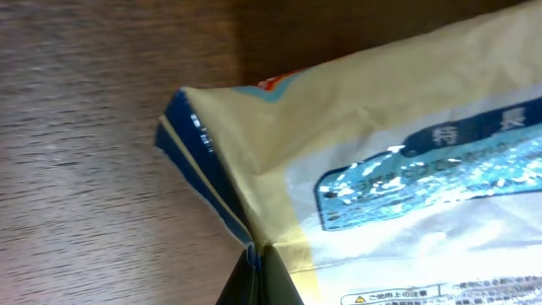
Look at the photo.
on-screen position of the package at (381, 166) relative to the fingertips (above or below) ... Above.
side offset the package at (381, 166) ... 3 cm to the right.
